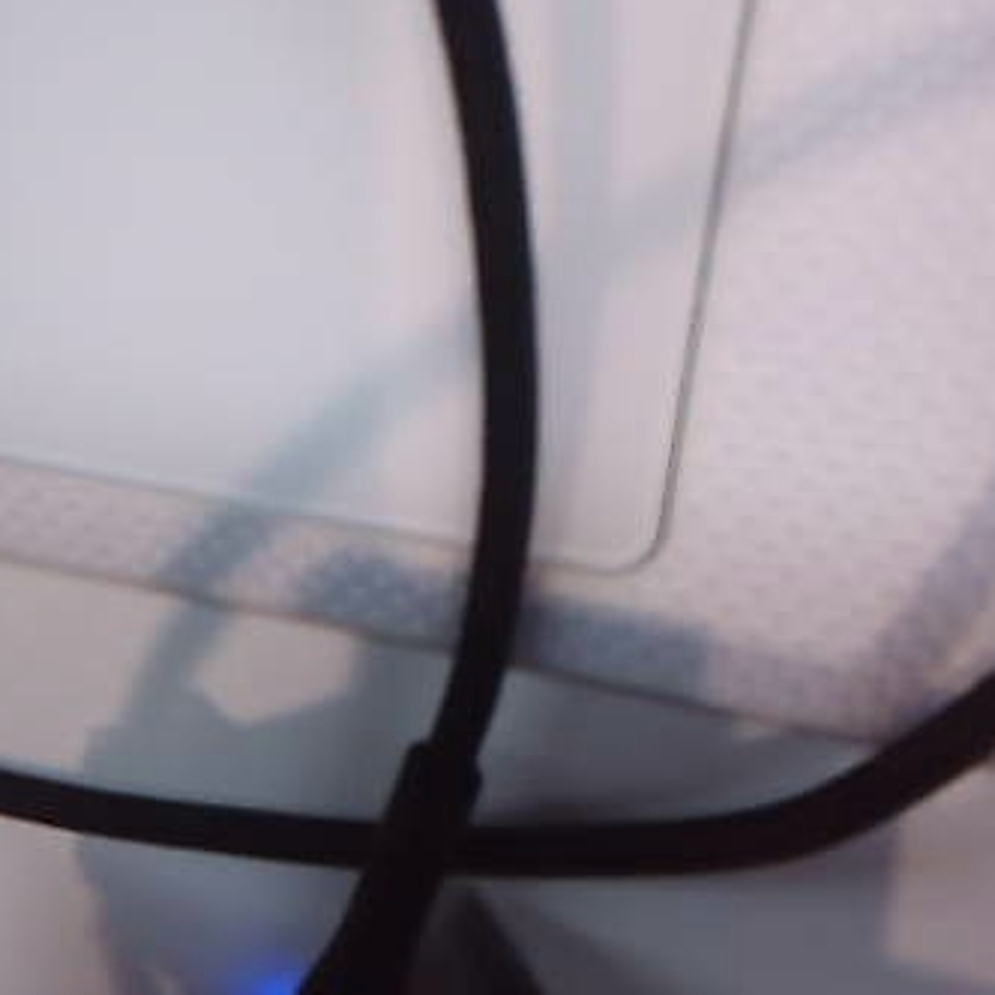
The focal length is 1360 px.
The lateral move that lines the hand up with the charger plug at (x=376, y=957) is 0.013 m to the right.
